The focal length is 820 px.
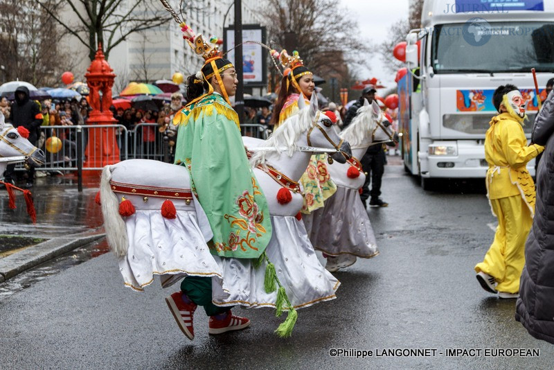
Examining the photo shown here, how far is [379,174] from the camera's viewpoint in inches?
546

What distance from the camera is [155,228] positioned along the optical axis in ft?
17.2

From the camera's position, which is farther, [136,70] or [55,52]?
[136,70]

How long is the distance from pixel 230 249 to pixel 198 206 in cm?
35

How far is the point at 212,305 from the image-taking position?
558cm

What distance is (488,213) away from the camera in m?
12.7

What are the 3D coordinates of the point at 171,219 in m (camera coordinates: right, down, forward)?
(-0.68, 0.22, 5.29)

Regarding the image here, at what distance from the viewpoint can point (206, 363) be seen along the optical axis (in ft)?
16.9

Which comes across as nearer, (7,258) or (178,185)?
(178,185)

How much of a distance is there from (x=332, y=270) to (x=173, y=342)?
2947 millimetres

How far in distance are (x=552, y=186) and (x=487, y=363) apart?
1.84 meters

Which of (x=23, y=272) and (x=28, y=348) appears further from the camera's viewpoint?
(x=23, y=272)

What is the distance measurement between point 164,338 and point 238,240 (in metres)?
0.96

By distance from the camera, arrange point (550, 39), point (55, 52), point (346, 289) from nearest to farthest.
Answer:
1. point (346, 289)
2. point (550, 39)
3. point (55, 52)

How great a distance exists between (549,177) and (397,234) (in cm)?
723

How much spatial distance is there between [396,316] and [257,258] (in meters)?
1.42

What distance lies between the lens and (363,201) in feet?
44.1

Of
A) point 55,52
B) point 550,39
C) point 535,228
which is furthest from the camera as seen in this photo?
point 55,52

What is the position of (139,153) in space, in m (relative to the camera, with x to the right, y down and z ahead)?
(-2.99, -0.69, 17.88)

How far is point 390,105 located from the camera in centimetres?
3284

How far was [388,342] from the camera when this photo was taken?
5.55 m

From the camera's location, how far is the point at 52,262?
8.84 m

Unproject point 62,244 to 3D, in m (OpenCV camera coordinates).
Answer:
(-2.47, 0.68, 9.48)
